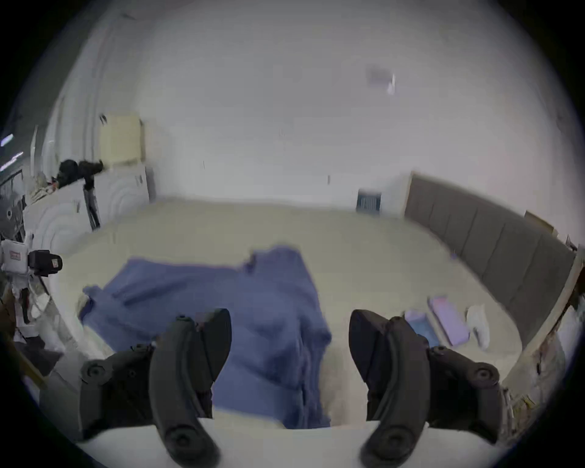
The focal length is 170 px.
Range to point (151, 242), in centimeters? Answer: 56.9 cm
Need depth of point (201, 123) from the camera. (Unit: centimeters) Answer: 103.9 cm
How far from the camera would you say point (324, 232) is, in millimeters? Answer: 772 mm
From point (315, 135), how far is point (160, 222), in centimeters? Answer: 108.8 cm
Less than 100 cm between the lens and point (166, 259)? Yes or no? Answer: yes
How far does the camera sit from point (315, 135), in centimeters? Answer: 103.0 cm
